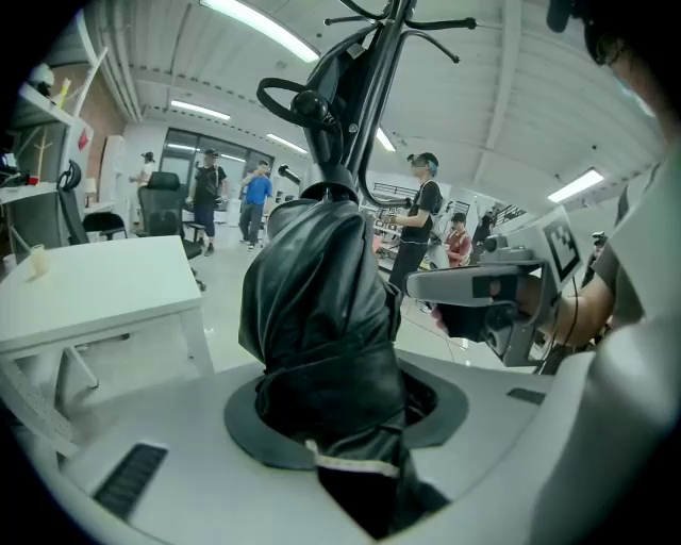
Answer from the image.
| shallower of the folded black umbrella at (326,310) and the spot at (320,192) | The folded black umbrella at (326,310) |
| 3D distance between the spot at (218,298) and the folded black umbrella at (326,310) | 72.0 inches |
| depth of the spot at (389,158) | 137.9 inches |
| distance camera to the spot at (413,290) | 5.6 inches |
